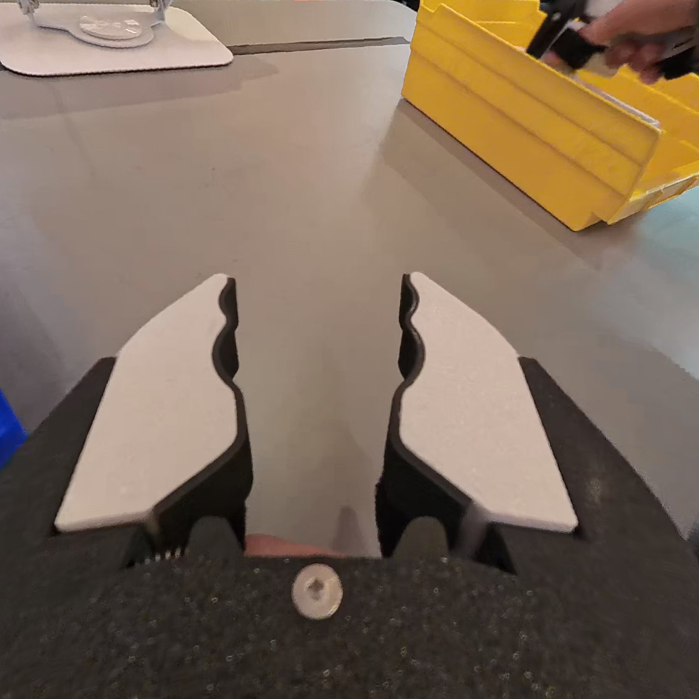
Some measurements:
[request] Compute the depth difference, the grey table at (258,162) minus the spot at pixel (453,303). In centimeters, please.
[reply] Just about 22.5 cm.
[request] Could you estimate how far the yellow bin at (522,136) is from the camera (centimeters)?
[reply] 37.7 cm.
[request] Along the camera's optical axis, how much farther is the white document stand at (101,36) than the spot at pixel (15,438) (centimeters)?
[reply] 23.1 cm, approximately.
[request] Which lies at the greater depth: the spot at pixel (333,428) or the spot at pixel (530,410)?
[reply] The spot at pixel (333,428) sits farther back.
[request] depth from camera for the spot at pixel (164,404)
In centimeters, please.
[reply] 7.8 cm, roughly.
